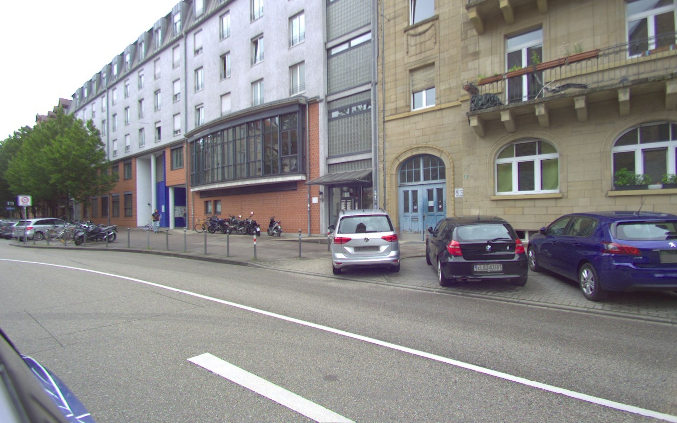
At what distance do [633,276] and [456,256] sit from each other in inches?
105

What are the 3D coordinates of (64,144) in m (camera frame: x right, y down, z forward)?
(-25.18, -5.99, 32.97)

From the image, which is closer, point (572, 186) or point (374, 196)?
point (572, 186)

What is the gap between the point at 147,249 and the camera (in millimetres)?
16569

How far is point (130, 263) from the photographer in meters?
12.8

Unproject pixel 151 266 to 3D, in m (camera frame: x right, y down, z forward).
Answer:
(-5.98, 1.81, 11.60)

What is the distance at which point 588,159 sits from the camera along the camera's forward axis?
10.7 m

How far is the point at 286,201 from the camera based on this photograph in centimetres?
2035

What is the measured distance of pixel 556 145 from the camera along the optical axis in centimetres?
1146

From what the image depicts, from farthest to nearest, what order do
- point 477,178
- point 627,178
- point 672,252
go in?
1. point 477,178
2. point 627,178
3. point 672,252

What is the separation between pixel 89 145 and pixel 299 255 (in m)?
29.4

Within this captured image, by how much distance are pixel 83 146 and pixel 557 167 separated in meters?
38.1

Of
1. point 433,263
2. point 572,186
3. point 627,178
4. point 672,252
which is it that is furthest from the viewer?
point 572,186

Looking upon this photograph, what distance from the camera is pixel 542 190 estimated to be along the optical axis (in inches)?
463

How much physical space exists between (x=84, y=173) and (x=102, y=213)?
11.4m

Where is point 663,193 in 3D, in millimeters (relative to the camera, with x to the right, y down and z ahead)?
(9051, -450, 9655)

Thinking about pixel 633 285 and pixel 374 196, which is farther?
pixel 374 196

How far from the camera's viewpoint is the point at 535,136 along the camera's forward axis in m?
11.7

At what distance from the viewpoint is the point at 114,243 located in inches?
811

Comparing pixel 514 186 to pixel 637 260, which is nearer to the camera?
pixel 637 260

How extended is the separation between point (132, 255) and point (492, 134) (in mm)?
15512

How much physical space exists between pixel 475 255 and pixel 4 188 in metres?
62.9

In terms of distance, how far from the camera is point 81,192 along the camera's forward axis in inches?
1369
